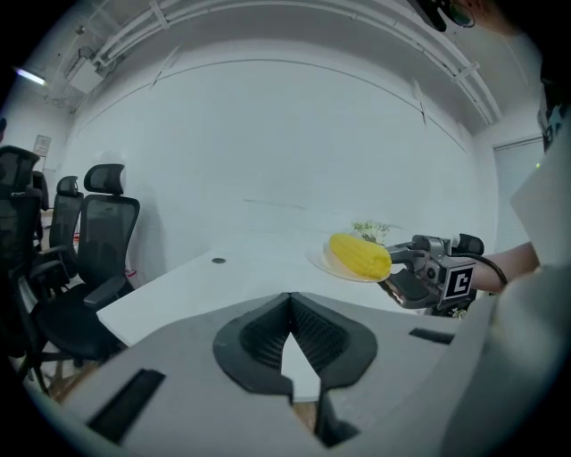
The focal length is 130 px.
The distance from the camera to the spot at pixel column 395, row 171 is 0.700m.
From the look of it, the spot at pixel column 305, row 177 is 0.684m from the camera.
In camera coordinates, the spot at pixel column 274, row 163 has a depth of 0.669m.
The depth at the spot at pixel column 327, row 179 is 0.691m.
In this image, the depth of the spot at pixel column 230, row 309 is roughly 0.289m.
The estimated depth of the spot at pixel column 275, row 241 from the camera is 0.712m.
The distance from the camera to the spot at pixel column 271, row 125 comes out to 0.642m.
